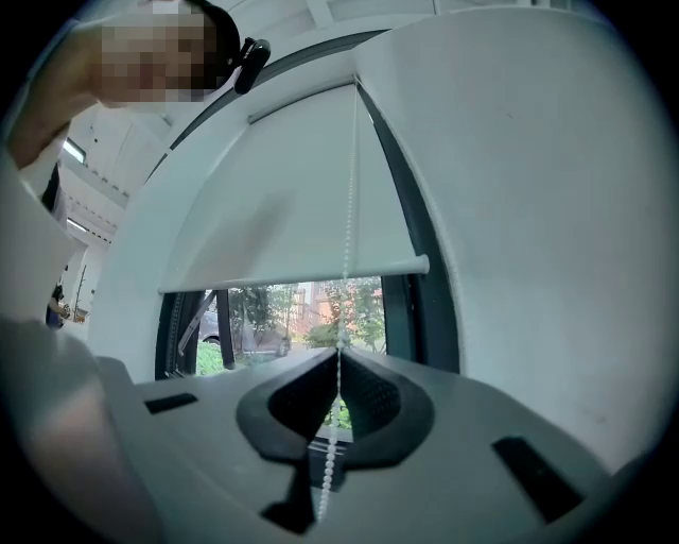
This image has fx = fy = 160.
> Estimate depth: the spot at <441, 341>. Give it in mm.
The z-distance from the camera to the spot at <441, 341> is 154 millimeters.
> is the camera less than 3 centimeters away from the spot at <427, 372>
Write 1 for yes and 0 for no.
0
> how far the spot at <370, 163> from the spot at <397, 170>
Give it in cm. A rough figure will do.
As the crow flies, the spot at <370, 163> to the spot at <397, 170> is 5 centimeters.
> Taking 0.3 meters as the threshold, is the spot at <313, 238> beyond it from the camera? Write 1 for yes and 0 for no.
0
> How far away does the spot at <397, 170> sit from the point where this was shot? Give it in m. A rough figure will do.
The camera is separated from the spot at <397, 170> by 0.26 meters.
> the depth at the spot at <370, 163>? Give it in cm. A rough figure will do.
From the viewpoint of this photo, the spot at <370, 163> is 28 centimeters away.
